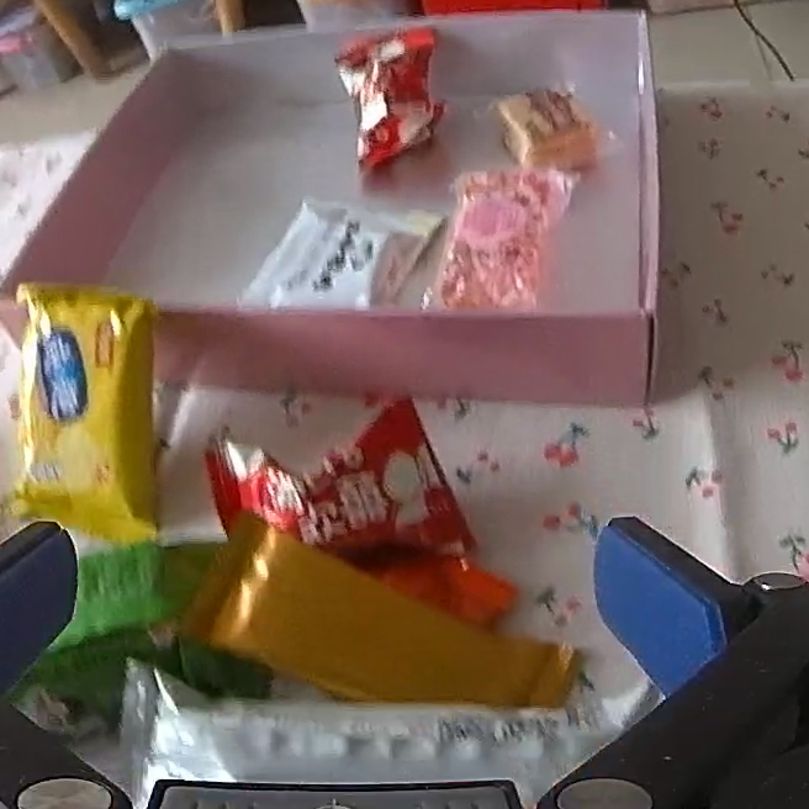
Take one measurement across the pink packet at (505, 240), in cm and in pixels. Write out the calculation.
True size ≈ 3.7 cm
Edges: (450, 229), (548, 250)
Size in the image = √((548 - 450)² + (250 - 229)²) = 100 px
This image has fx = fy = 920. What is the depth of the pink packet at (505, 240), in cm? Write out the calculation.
Distance = focal length × true size / size in the image = 920 × 3.7 / 100 = 34.0 cm
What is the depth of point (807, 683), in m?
0.07
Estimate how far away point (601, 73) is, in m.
0.42
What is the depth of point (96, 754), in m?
0.24
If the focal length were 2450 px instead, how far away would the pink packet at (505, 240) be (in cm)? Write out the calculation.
Distance = focal length × true size / size in the image = 2450 × 3.7 / 100 = 90.7 cm
